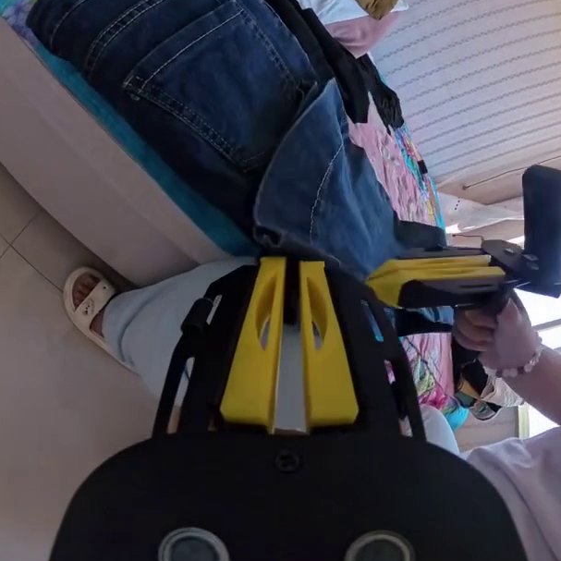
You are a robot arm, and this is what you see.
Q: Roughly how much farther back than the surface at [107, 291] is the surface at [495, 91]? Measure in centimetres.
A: 71 cm.
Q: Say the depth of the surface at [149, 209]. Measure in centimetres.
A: 29 cm.
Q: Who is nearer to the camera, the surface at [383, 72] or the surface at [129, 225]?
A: The surface at [129, 225].
